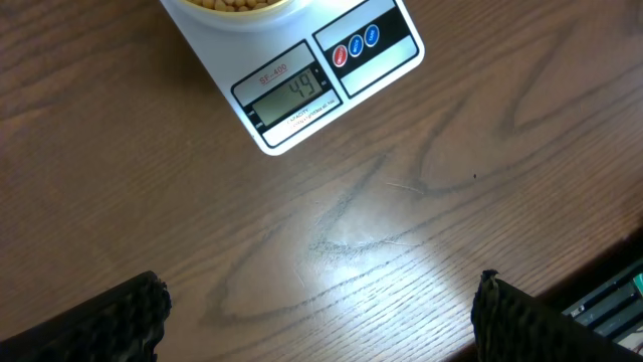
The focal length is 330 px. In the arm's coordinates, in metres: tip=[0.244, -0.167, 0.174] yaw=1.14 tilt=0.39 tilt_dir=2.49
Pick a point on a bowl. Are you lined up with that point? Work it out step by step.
Bowl: at (219, 18)
Going straight down, the gripper lands at: (303, 205)
Offset right in the picture ≈ -0.055 m
Offset up in the picture ≈ 0.127 m
Picture right, in the arm's axes = (cos(yaw), sin(yaw)) = (cos(1.14), sin(1.14)) = (0.418, 0.909)
Picture up, in the arm's axes = (-sin(yaw), cos(yaw)) = (-0.909, 0.418)
Move = offset right * picture right + offset up * picture up = -0.055 * (0.418, 0.909) + 0.127 * (-0.909, 0.418) = (-0.138, 0.003) m
Target = tip + move = (0.244, -0.167) + (-0.138, 0.003) = (0.106, -0.164) m
Length of the move = sqrt((-0.138)^2 + 0.003^2) = 0.138 m
Lined up (within 0.02 m)? 0.138 >= 0.02, so no
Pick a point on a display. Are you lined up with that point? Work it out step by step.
Display: at (299, 89)
Going straight down, the gripper lands at: (303, 205)
Offset right in the picture ≈ -0.005 m
Offset up in the picture ≈ 0.091 m
Picture right, in the arm's axes = (cos(yaw), sin(yaw)) = (cos(1.14), sin(1.14)) = (0.418, 0.909)
Picture up, in the arm's axes = (-sin(yaw), cos(yaw)) = (-0.909, 0.418)
Move = offset right * picture right + offset up * picture up = -0.005 * (0.418, 0.909) + 0.091 * (-0.909, 0.418) = (-0.085, 0.033) m
Target = tip + move = (0.244, -0.167) + (-0.085, 0.033) = (0.159, -0.134) m
Length of the move = sqrt((-0.085)^2 + 0.033^2) = 0.091 m
Lined up (within 0.02 m)? 0.091 >= 0.02, so no
